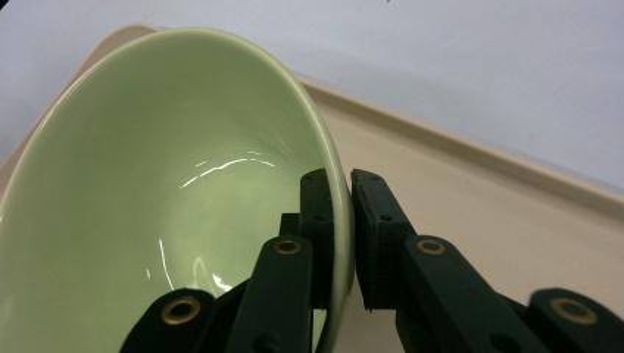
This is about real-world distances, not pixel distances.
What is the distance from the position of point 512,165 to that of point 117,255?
0.502 ft

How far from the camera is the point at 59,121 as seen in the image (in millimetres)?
95

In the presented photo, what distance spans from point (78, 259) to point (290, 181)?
74mm

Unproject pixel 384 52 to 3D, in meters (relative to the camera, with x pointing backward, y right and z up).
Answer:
(-0.170, 0.039, 0.067)

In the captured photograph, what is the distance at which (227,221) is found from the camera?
0.414 ft

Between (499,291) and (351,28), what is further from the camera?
(351,28)

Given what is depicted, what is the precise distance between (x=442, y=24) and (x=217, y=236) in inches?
6.03

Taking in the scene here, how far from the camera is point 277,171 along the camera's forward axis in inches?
4.75

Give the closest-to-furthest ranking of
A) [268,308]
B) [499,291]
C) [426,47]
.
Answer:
[268,308] → [499,291] → [426,47]

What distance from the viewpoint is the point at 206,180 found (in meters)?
0.12

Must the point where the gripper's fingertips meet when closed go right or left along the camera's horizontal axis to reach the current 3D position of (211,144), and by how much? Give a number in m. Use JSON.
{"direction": "left", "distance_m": 0.045}

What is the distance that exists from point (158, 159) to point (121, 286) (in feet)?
0.15

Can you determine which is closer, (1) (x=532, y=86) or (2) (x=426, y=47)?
(1) (x=532, y=86)

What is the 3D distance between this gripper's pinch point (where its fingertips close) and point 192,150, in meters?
0.06

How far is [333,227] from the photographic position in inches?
2.77

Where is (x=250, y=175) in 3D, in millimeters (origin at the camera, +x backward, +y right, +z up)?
(-124, -23, 1)

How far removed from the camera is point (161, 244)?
0.13 m

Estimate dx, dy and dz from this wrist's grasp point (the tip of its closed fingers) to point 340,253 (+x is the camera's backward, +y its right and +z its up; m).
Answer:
(0.044, -0.003, -0.008)

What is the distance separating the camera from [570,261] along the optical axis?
0.377ft

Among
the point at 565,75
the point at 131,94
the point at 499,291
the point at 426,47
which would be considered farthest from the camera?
the point at 426,47

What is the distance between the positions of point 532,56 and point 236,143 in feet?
0.46

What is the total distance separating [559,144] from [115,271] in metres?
0.18

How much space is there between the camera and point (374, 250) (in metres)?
0.07

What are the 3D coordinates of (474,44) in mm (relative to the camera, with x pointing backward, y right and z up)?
(-157, 81, 66)

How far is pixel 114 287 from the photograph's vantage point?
0.361 feet

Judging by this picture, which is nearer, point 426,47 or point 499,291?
point 499,291

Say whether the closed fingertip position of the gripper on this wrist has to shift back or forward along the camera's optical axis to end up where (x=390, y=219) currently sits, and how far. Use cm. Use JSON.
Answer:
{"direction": "back", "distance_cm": 4.0}
